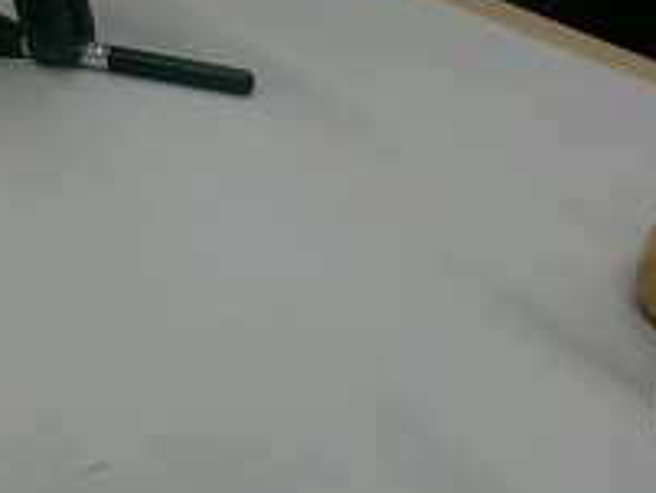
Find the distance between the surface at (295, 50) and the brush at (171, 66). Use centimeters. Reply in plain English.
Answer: The surface at (295, 50) and the brush at (171, 66) are 9 centimeters apart.
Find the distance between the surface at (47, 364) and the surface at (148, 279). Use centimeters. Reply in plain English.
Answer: The surface at (47, 364) and the surface at (148, 279) are 5 centimeters apart.
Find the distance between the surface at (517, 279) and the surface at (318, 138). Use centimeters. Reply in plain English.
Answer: The surface at (517, 279) and the surface at (318, 138) are 11 centimeters apart.
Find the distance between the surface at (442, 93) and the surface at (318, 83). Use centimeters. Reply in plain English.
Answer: The surface at (442, 93) and the surface at (318, 83) are 7 centimeters apart.
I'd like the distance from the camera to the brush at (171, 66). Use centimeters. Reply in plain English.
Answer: Looking through the camera, the brush at (171, 66) is about 34 centimeters away.
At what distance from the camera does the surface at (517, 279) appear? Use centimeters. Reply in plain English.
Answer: The camera is separated from the surface at (517, 279) by 27 centimeters.
